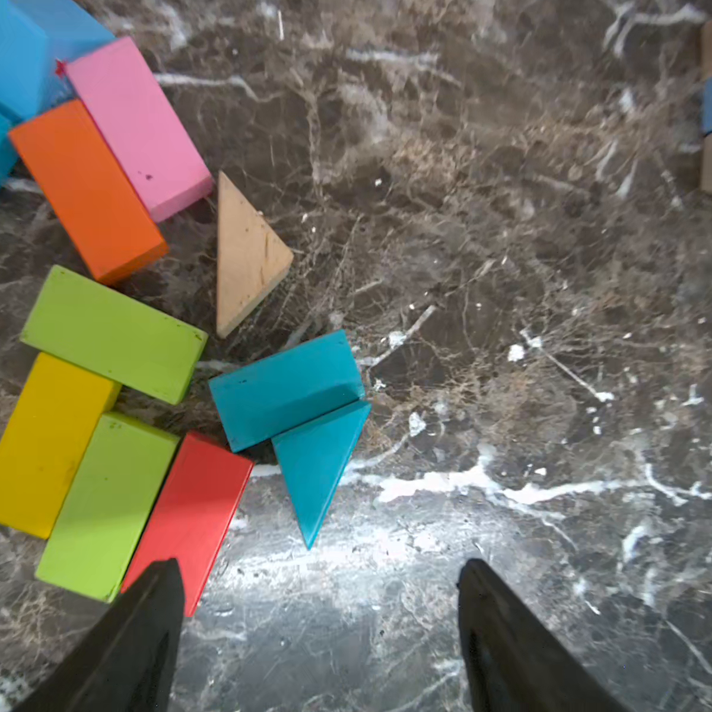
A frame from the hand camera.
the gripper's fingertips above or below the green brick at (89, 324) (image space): below
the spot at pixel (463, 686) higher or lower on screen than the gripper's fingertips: lower
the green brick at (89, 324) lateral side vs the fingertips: left
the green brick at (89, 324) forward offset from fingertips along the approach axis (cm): 7.7
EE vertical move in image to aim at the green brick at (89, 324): up
